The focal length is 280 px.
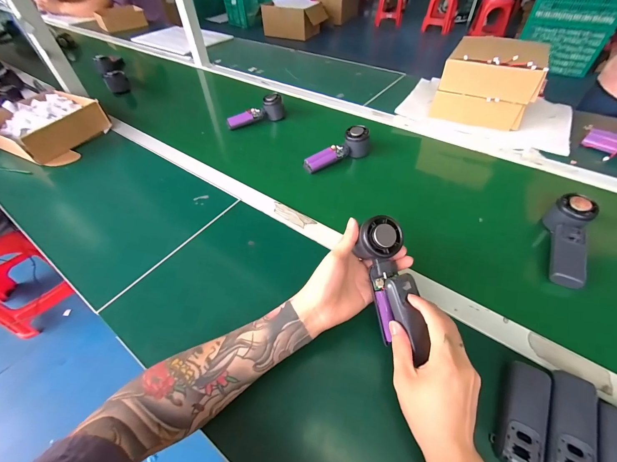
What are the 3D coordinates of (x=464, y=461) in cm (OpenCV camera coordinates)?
(14.0, 20.8, 25.4)

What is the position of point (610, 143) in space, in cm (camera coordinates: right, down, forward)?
(65.4, -19.0, 61.0)

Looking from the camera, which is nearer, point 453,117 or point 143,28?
point 453,117

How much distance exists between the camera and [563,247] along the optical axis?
17.32 inches

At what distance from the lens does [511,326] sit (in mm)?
384

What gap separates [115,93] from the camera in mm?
911

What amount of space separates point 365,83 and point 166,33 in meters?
1.040

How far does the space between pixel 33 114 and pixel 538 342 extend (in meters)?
1.138

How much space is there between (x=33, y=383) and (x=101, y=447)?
1235 mm

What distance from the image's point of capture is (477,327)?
389mm

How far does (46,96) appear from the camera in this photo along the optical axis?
2.508ft

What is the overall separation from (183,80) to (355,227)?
2184 mm

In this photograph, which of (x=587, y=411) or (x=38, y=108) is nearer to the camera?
(x=587, y=411)

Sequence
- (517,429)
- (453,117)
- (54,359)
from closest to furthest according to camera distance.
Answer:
(517,429) < (453,117) < (54,359)

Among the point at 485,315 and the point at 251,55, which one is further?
the point at 251,55

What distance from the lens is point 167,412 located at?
0.283 metres

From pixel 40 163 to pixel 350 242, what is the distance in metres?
0.760

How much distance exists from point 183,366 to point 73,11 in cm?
236.1

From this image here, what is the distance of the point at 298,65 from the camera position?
1.044 m

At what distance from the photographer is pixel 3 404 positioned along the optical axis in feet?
3.292

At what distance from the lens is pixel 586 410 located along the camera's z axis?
0.305m

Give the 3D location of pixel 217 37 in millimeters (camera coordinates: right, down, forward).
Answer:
(-388, -829, 1208)

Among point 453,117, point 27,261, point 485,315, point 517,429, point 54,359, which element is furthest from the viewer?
point 27,261
